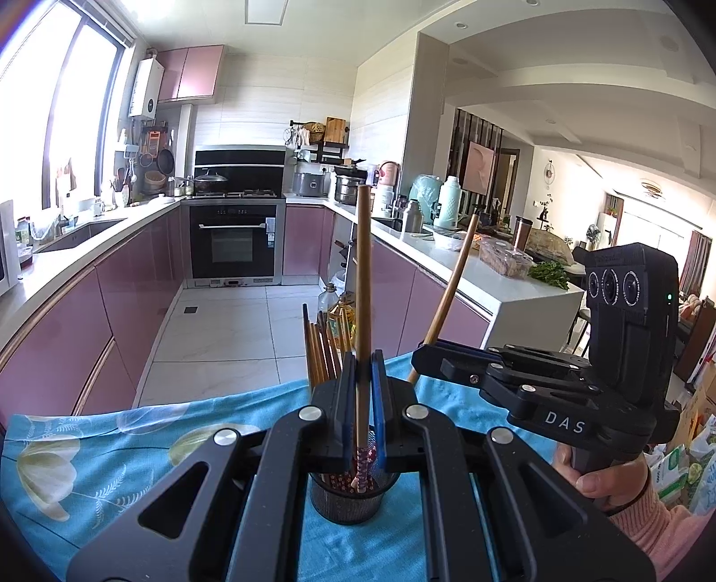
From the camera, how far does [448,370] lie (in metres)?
0.147

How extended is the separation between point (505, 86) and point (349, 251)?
7.461ft

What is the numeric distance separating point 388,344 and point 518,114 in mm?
3649

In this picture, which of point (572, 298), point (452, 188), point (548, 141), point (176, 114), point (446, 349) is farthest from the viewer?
point (548, 141)

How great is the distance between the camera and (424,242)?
3.787 ft

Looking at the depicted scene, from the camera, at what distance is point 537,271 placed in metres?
0.909

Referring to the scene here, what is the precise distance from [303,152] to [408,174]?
130.5 centimetres

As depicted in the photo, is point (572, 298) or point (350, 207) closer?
point (572, 298)

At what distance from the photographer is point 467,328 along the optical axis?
0.776 metres

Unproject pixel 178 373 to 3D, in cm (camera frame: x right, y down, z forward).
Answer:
(-102.6, 47.4, 125.2)

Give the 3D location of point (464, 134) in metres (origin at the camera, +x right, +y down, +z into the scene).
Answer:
(1.419, -2.127, 3.169)

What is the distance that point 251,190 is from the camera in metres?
2.239

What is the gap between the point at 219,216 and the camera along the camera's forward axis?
1.998 m

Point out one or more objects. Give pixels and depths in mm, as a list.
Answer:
- light tiled floor (232, 322): 1812 mm
- black built-in oven (232, 240): 2131 mm

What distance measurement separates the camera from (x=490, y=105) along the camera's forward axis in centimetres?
274.5

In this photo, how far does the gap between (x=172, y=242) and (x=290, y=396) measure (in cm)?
197.1

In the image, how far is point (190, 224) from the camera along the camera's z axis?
1918 mm

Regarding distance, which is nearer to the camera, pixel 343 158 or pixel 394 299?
pixel 394 299
